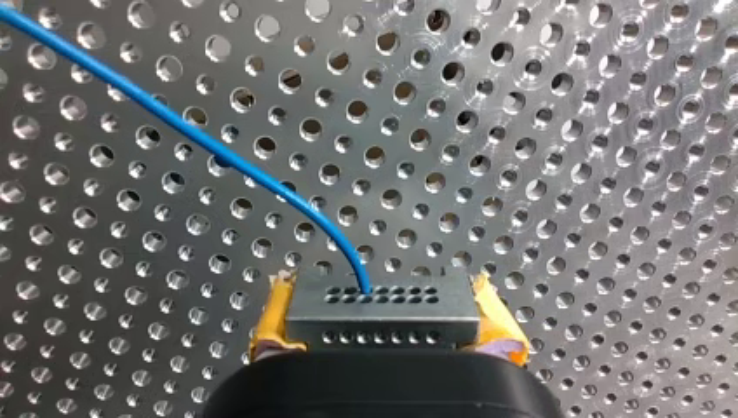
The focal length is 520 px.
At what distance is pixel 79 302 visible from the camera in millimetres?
231

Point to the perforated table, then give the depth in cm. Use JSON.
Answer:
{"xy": [575, 131], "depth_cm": 22.3}

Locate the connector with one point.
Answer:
(383, 312)

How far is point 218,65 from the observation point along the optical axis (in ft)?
0.65

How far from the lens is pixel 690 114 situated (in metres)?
0.22

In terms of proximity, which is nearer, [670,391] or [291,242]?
[291,242]

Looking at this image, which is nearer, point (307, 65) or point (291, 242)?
point (307, 65)

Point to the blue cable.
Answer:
(223,152)

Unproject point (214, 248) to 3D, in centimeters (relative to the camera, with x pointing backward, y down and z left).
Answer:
(-22.7, 1.1, 6.8)

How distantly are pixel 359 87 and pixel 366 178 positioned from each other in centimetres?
3.7

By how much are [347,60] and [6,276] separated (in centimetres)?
17.1

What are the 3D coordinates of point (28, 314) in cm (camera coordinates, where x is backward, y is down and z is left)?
(-23.2, 4.0, 15.1)

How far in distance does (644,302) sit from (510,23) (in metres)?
0.15

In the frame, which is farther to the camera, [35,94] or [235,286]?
[235,286]

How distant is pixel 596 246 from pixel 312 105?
0.485 feet

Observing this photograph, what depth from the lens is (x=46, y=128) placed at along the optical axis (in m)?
0.20

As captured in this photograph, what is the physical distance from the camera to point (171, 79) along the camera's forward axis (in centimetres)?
19.9

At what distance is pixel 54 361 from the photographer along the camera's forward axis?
0.794 ft

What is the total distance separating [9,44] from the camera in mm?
189

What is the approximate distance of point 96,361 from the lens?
0.24m
